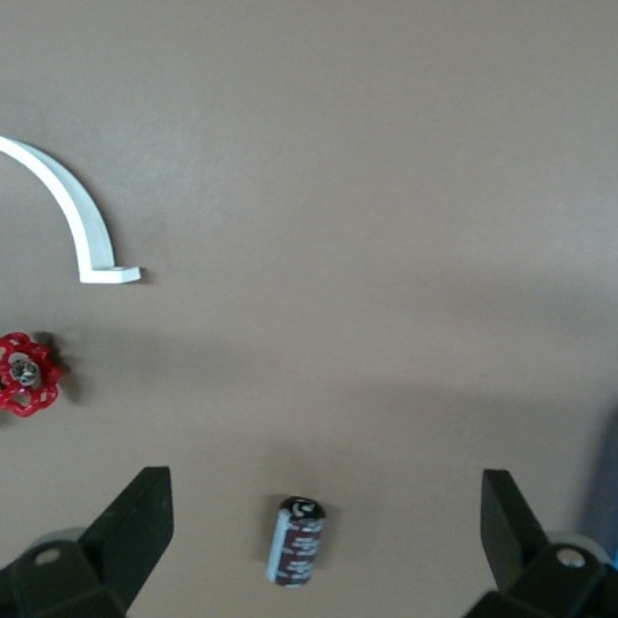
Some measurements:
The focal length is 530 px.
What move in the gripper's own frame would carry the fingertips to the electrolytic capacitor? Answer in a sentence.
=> The three-part move needed to put the fingertips on the electrolytic capacitor is 2.8 cm left, 10.1 cm down and 15.0 cm forward.
